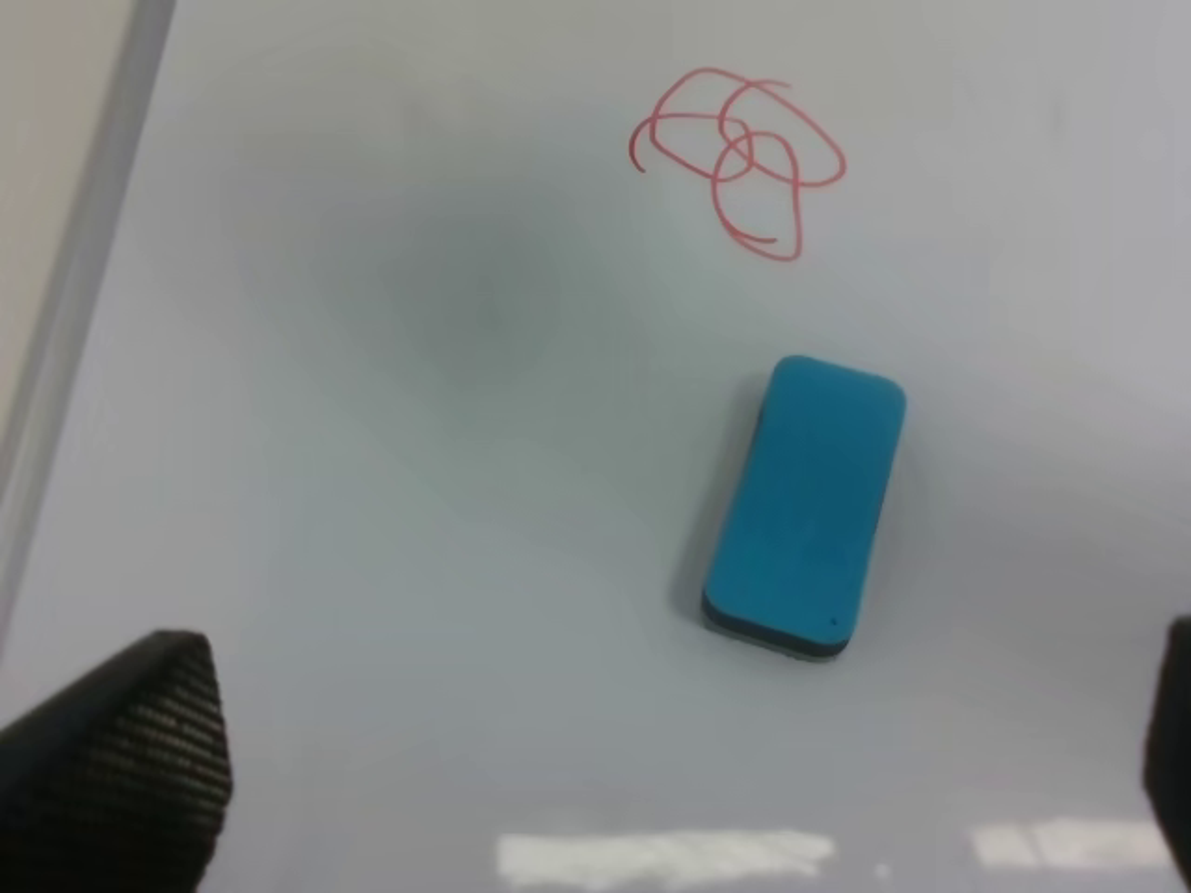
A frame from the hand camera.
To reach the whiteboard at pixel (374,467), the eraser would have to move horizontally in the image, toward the left.
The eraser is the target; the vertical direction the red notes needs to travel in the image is down.
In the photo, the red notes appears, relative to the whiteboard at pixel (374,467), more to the right.
